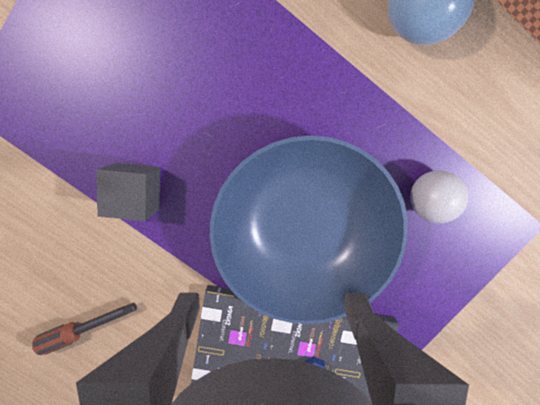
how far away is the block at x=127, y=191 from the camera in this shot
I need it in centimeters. About 28.7 centimetres.
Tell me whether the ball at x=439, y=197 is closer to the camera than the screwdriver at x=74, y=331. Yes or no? Yes.
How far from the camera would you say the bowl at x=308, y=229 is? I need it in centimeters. About 32.8 centimetres.
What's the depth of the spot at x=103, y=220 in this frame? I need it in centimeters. About 33.2 centimetres.
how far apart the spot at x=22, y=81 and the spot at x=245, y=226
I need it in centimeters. About 21.8 centimetres.
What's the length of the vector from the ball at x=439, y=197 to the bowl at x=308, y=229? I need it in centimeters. About 10.8 centimetres.
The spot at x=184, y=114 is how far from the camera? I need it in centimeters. About 30.9 centimetres.
